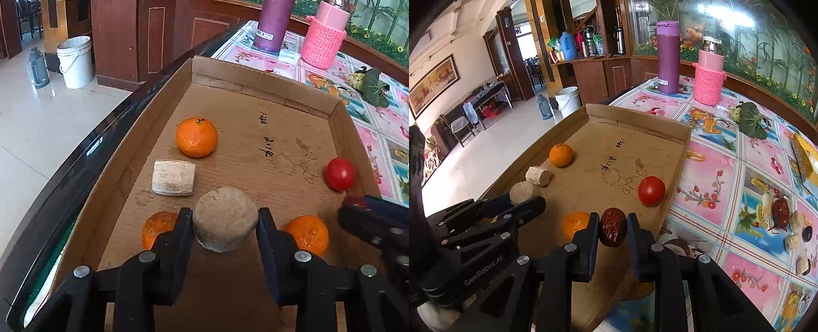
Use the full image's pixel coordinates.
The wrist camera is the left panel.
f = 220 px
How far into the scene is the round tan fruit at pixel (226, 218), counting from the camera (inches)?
4.3 inches.
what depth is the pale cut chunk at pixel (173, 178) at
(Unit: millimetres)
151 millimetres.
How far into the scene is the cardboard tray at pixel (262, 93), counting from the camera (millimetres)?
268 millimetres.
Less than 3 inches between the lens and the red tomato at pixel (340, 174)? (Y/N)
N.
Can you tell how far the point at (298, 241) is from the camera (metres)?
0.128 metres.
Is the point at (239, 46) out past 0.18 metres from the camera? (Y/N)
Y.
